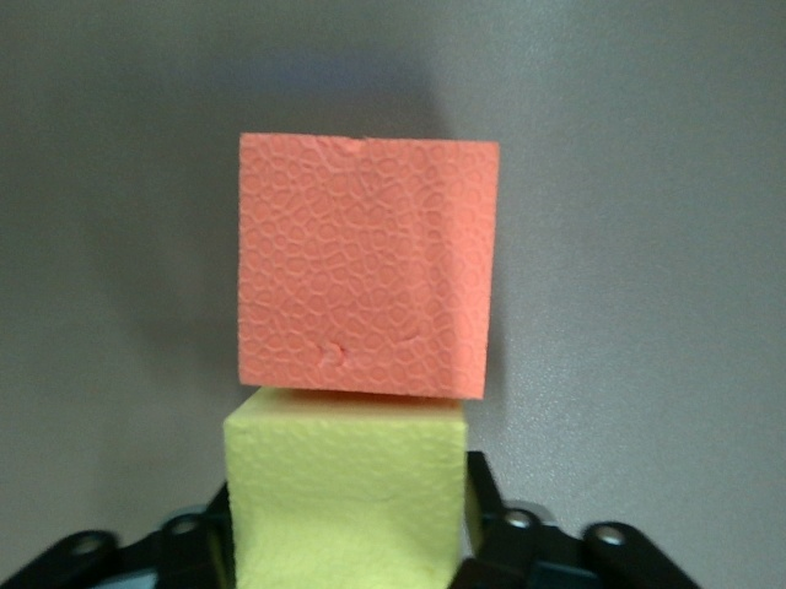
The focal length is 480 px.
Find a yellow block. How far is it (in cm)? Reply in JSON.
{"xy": [344, 498], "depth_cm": 11.3}
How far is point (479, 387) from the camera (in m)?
0.11
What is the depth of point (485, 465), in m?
0.14
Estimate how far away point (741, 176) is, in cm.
15.9
